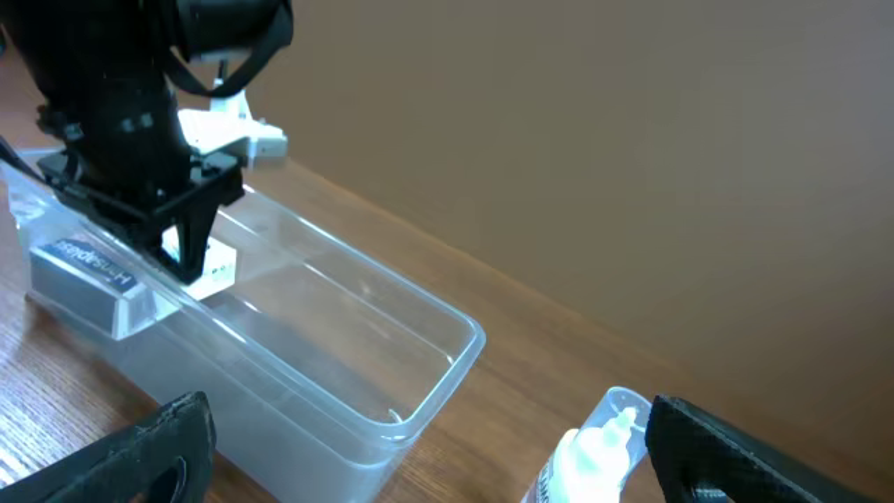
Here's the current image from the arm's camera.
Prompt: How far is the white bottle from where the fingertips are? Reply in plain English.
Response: The distance separating the white bottle from the fingertips is 16.0 cm.

